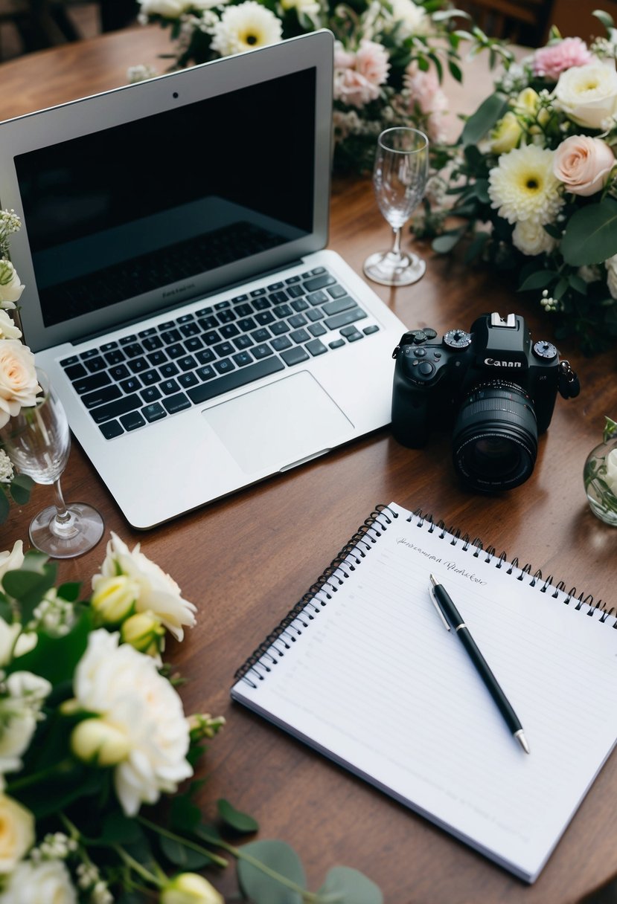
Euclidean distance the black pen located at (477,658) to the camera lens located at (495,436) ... 6.4 inches
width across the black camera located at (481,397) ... 5.0 inches
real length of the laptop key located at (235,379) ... 4.0 inches
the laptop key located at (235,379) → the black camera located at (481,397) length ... 8.1 inches
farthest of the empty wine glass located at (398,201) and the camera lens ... The empty wine glass
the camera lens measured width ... 2.4 inches
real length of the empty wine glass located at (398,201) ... 5.3 inches
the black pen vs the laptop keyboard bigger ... The laptop keyboard
